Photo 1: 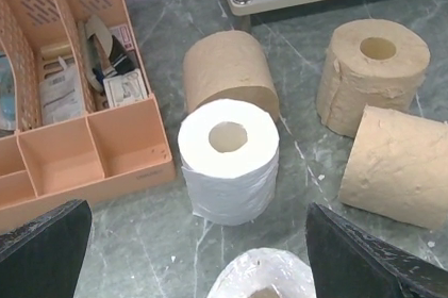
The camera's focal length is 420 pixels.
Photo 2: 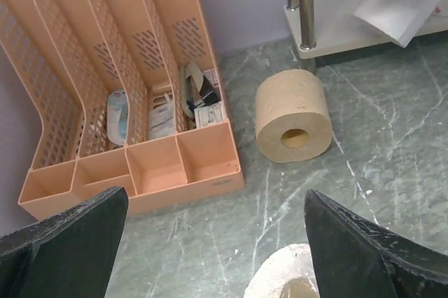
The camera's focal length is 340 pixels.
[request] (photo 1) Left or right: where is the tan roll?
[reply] right
